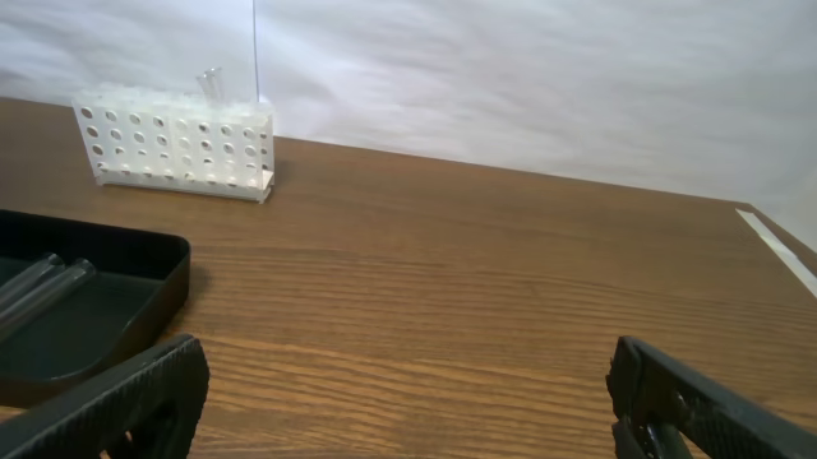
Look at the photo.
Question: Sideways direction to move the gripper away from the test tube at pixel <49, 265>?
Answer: right

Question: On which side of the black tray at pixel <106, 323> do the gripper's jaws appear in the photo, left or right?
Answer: right

